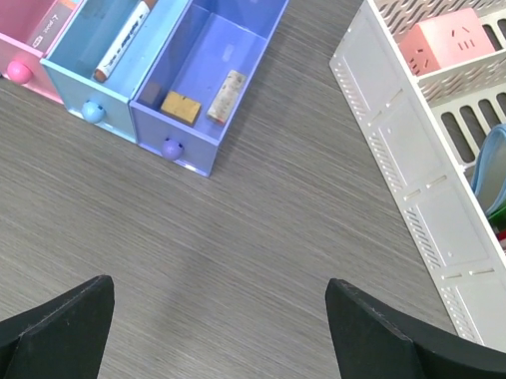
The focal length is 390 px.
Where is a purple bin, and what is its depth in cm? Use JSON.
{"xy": [249, 40], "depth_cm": 39.9}
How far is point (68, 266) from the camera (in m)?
0.342
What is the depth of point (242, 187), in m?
0.372
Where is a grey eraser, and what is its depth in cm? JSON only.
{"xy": [227, 95], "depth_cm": 37.2}
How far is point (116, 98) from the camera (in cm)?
29.6
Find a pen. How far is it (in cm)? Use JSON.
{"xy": [119, 46], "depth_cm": 37.2}
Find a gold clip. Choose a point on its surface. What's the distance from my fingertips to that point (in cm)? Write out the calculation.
Where the fingertips would meet: pixel (217, 286), depth ≈ 14.9 cm
Gold clip: pixel (181, 107), depth ≈ 36.2 cm
Ahead = object depth - fingertip depth = 36.2 - 14.9 = 21.3 cm
Right of the fingertips ≈ -3.8 cm
Down from the fingertips ≈ -14.0 cm
Distance = √(ahead² + right² + down²) = √(21.3² + (-3.8)² + (-14.0)²) = 25.8 cm
